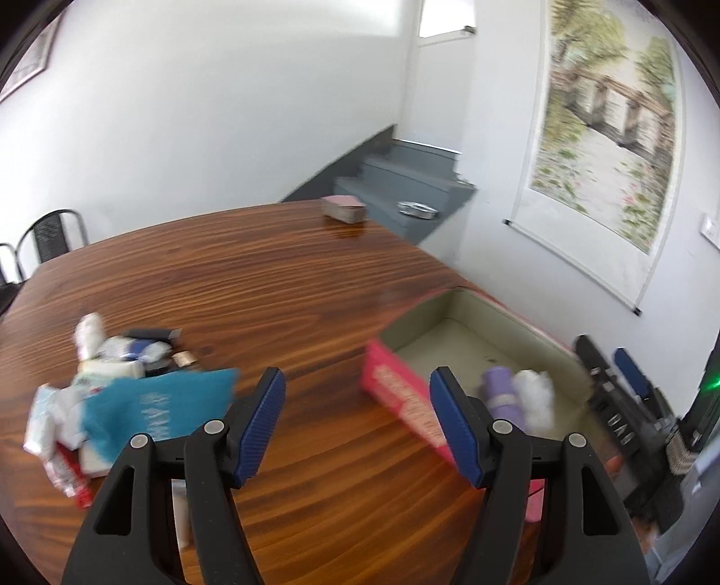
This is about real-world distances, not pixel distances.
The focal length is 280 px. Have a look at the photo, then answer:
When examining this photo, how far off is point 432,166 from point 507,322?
165.3 centimetres

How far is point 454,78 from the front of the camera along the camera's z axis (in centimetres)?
126.8

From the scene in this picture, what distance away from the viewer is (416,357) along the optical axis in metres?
0.304

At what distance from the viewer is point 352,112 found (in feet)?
5.450

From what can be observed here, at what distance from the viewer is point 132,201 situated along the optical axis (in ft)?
4.254

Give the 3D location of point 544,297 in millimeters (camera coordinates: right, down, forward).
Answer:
(893, -17, 1087)

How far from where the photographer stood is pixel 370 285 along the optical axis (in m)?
0.426

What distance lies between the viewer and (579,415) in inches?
9.06

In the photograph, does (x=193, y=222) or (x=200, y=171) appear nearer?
(x=193, y=222)

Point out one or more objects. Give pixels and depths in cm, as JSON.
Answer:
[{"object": "teal pouch", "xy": [153, 410], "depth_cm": 14.2}, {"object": "box", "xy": [396, 392], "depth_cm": 23.1}, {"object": "purple roll", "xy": [502, 396], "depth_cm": 22.0}, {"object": "wooden table", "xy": [225, 279], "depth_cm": 40.0}]

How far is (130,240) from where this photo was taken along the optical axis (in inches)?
19.57

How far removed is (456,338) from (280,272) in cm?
28.5

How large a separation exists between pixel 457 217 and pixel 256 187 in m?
1.319

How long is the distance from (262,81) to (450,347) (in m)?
1.884

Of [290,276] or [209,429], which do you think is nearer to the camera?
[209,429]

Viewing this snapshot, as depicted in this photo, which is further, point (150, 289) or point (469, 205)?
point (469, 205)

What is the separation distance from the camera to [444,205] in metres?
1.343

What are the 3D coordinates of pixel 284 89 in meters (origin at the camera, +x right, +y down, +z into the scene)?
(-0.464, -1.381, 1.376)
